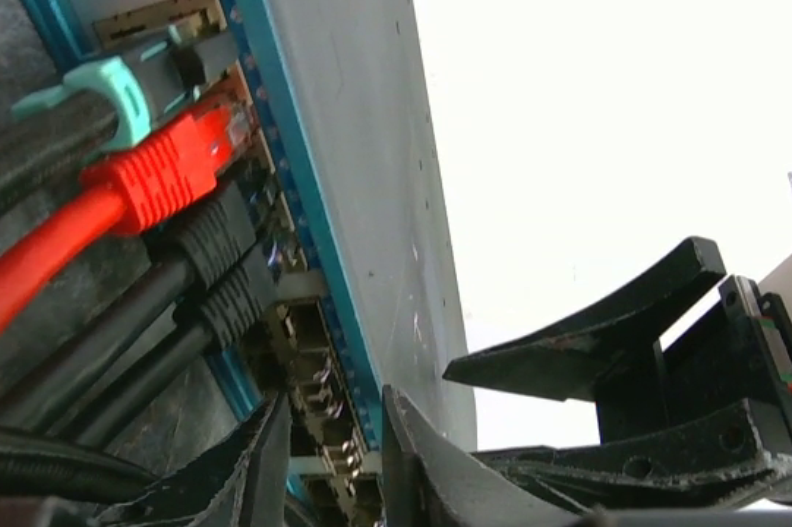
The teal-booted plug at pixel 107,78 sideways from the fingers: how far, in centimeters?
3.0 to the left

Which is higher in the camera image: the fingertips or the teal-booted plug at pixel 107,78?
the teal-booted plug at pixel 107,78

